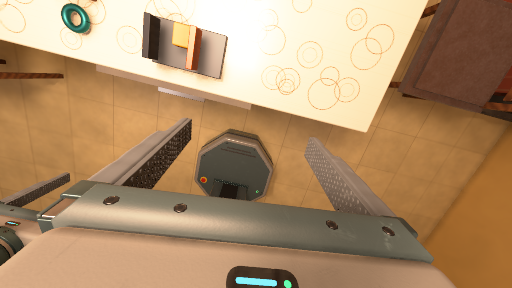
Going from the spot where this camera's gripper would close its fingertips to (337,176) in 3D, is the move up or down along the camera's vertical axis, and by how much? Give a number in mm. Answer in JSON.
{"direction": "down", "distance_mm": 31}

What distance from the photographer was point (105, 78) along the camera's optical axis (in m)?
1.381

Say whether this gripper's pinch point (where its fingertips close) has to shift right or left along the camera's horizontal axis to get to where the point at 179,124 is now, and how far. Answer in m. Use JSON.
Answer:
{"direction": "left", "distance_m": 0.066}

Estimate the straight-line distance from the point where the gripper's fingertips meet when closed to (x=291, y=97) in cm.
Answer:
48.6

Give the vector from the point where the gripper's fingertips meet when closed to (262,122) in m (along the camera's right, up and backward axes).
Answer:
(0.057, 0.163, -1.270)

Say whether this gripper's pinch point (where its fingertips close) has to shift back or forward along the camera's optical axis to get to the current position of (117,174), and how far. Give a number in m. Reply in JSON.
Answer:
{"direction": "back", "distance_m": 0.113}

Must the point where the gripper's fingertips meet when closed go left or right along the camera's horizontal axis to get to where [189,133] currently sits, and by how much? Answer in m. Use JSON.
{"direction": "left", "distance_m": 0.064}

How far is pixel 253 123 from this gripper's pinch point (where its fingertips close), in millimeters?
1283

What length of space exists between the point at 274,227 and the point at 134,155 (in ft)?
0.315

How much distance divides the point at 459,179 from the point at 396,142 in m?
0.714

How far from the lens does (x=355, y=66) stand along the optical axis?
0.615 metres

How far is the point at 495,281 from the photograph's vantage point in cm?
133.9

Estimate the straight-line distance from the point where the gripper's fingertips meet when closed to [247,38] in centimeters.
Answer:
50.4

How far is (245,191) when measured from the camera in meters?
1.314

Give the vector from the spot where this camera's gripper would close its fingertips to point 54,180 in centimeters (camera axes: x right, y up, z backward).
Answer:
(-44.2, -8.8, -20.7)

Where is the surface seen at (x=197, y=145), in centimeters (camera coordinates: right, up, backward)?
(-48.5, -1.2, -155.0)

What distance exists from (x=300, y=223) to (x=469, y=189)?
2.411 m

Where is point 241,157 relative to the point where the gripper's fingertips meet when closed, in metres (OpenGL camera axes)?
(-0.095, -0.101, -1.090)

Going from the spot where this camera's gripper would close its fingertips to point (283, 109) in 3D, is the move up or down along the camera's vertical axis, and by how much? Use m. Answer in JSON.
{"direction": "up", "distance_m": 0.116}

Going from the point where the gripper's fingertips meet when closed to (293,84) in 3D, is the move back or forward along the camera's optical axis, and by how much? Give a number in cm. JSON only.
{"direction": "forward", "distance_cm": 42.8}
